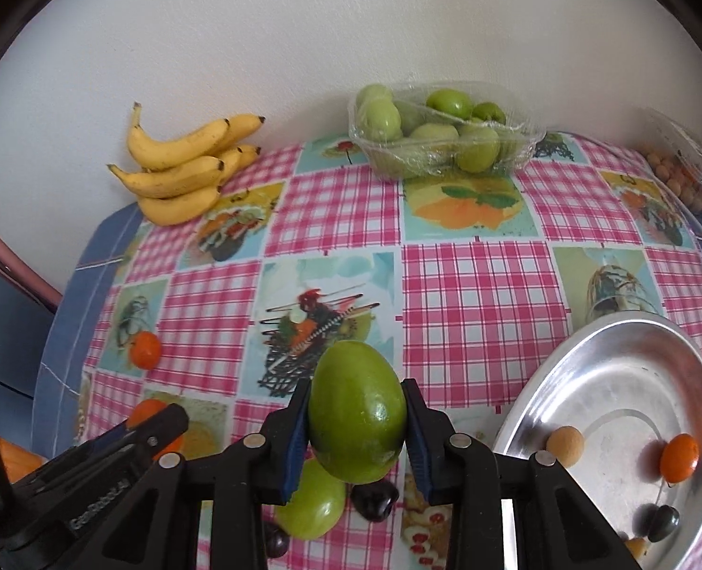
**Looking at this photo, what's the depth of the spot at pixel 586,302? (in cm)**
16.5 cm.

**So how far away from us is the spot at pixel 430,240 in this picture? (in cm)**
22.3 cm.

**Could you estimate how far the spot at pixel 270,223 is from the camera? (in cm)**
28.0 cm.

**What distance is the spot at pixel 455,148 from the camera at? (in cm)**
22.0 cm.

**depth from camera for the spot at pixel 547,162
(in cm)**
25.1 cm.

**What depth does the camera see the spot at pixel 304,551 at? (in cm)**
12.5 cm.

